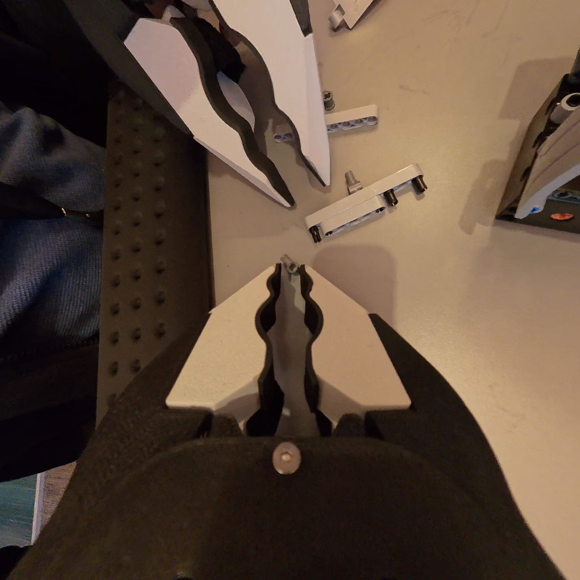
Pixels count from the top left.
Where along the depth axis is the point at <488, 303>, counting from the camera? (Unit: cm) Reply in plain English.
Answer:
The point at <488, 303> sits about 12.1 centimeters away.
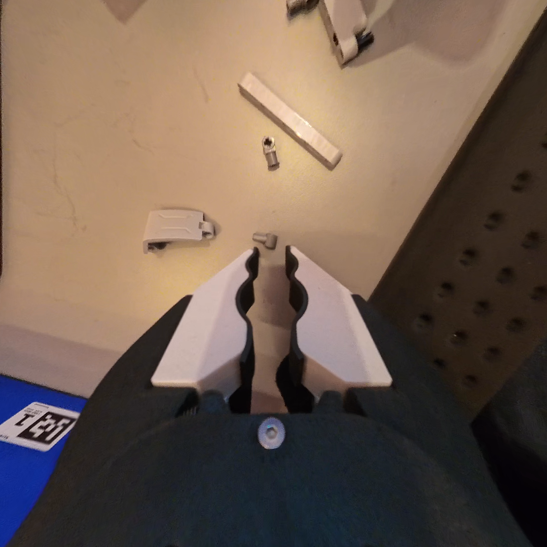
Where along the depth axis is the point at <353, 100>, counting from the camera? (Unit: cm) Reply in plain English.
Answer:
The point at <353, 100> sits about 13.2 centimeters away.
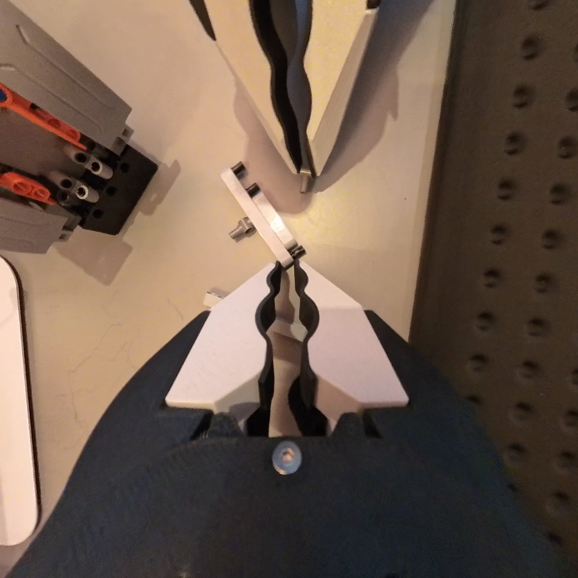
Where along the depth axis is the point at <497, 463>, counting from the camera? (Unit: cm) Reply in plain English.
Answer:
The point at <497, 463> sits about 5.2 centimeters away.
